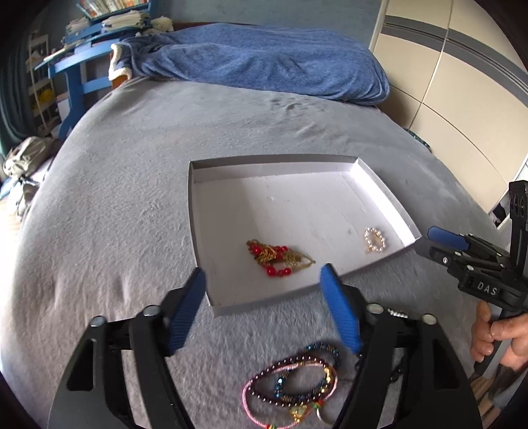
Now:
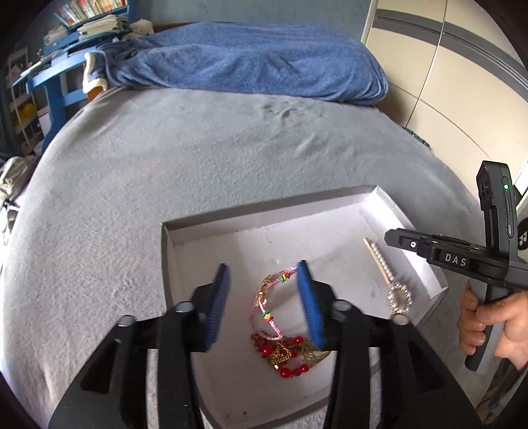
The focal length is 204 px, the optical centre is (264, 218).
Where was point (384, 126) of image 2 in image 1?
[382, 124]
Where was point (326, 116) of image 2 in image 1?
[327, 111]
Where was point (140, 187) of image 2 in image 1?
[169, 148]
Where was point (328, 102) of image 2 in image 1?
[332, 100]
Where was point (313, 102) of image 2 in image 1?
[318, 100]
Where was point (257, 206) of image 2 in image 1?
[259, 158]
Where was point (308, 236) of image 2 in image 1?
[297, 186]
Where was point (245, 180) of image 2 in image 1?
[252, 149]
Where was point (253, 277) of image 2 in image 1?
[253, 205]
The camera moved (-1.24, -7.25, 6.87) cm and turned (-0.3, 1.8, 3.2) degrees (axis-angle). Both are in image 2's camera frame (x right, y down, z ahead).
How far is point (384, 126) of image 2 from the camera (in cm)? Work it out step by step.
Same point in image 1: (382, 124)
Lens distortion: too large to triangulate
Depth ≈ 65.4 cm
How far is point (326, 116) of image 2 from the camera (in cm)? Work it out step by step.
Same point in image 1: (327, 111)
Lens distortion: too large to triangulate
Depth ≈ 56.6 cm
